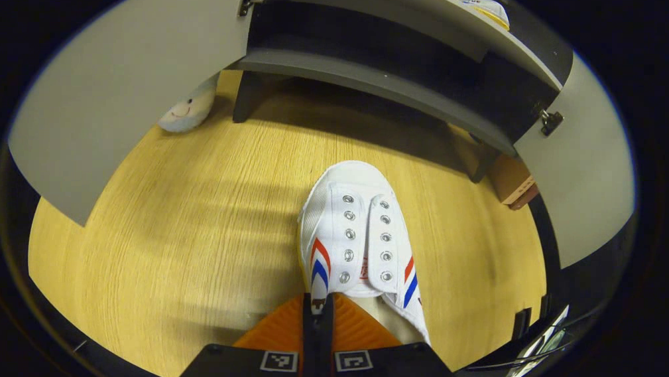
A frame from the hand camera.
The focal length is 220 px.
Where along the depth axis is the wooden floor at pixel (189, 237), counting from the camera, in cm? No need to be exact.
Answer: 17 cm
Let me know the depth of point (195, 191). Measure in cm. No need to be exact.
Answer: 20 cm
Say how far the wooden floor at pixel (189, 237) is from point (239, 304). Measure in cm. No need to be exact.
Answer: 9 cm
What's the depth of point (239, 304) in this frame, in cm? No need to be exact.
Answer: 15 cm
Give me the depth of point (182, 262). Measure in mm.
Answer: 152 mm
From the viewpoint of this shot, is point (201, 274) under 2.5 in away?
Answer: no
